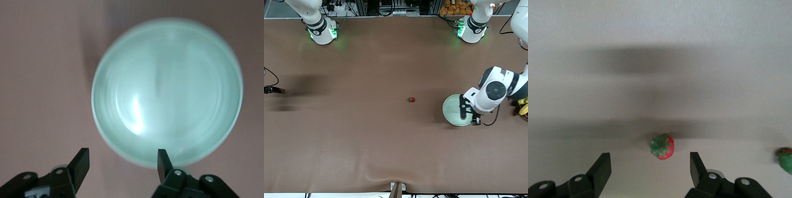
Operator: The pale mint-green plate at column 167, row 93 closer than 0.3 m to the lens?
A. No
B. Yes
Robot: B
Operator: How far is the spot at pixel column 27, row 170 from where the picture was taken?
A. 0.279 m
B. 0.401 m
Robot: A
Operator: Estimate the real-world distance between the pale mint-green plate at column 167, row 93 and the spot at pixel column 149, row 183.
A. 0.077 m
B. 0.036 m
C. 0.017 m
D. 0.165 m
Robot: D
